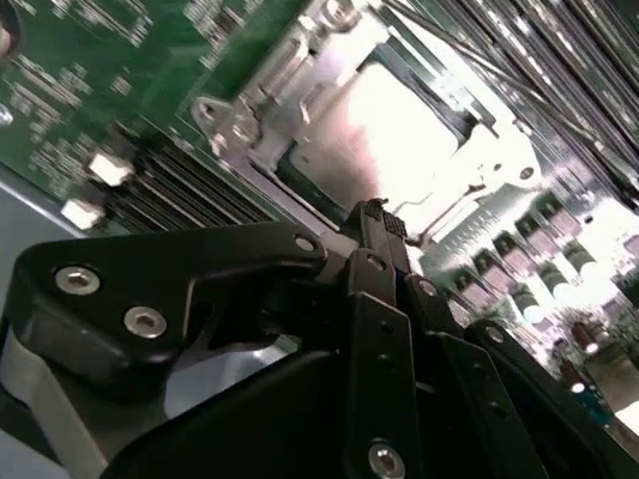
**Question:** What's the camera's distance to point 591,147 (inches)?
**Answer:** Point 591,147 sits about 6.1in away.

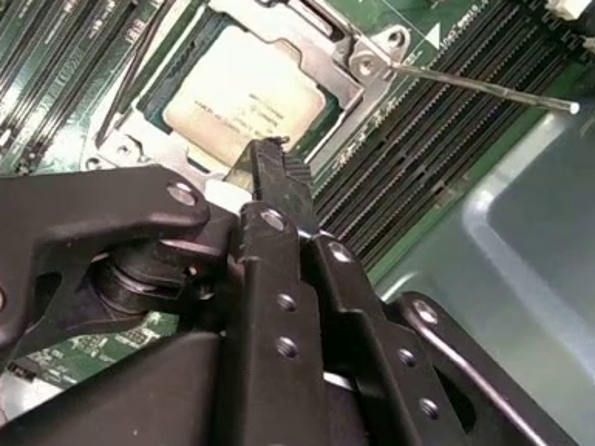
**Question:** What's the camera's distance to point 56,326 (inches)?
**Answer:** Point 56,326 sits about 3.9in away.

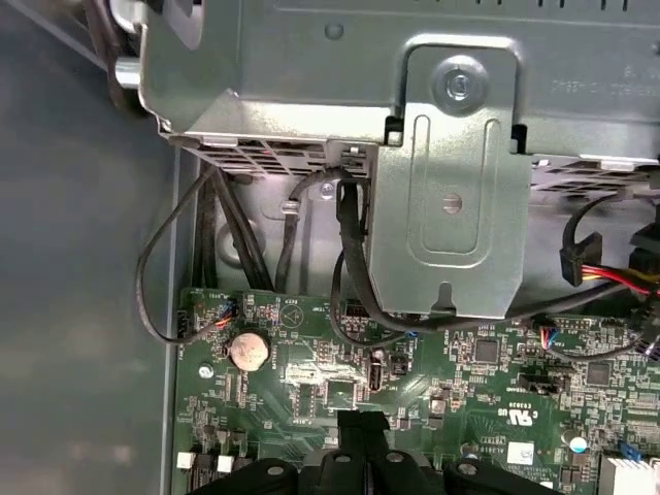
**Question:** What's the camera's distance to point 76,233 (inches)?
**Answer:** Point 76,233 sits about 5.4in away.

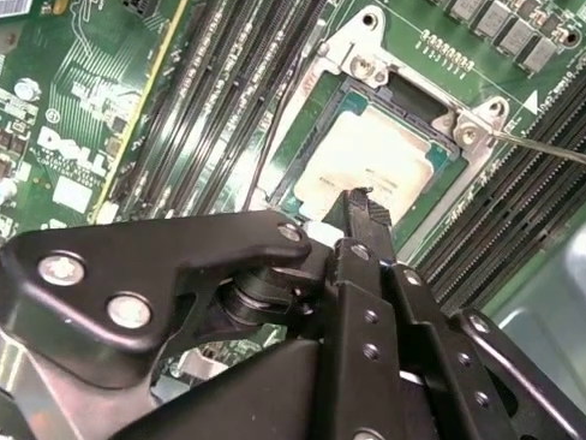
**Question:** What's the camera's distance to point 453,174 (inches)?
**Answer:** Point 453,174 sits about 7.2in away.

